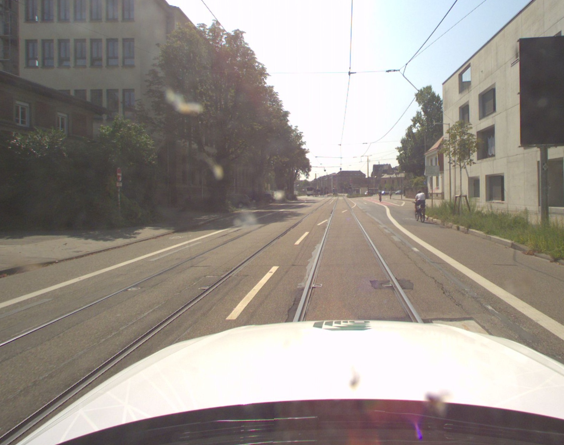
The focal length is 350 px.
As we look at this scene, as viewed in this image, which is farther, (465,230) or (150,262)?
(465,230)

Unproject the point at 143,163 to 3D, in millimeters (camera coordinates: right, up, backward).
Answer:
(-7013, 3094, -19279)

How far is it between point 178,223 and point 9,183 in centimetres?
752

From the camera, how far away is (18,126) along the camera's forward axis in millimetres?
20420

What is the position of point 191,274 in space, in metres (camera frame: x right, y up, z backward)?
(-1.67, -0.97, -7.18)

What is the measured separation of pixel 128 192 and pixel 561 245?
18.8m

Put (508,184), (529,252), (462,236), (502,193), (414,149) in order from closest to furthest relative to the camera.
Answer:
(529,252), (462,236), (508,184), (502,193), (414,149)

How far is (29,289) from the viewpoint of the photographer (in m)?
7.18

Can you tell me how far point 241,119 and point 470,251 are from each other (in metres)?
22.9

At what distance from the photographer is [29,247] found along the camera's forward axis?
12253 mm

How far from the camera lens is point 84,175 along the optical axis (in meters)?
17.5

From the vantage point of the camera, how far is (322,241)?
10931 mm

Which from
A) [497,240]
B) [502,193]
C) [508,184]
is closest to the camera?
[497,240]

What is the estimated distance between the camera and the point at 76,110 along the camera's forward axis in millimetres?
23998

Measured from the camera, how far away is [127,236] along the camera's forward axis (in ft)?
49.4

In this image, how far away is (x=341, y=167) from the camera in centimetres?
6166

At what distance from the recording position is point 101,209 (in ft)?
57.8

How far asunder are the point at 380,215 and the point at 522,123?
42.3ft

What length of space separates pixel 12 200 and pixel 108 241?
762cm

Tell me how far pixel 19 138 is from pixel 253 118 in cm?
1628

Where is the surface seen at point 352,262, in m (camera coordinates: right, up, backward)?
(1.56, -0.85, -7.44)

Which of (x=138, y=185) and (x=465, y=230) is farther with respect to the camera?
(x=138, y=185)

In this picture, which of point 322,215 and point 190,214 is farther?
point 190,214
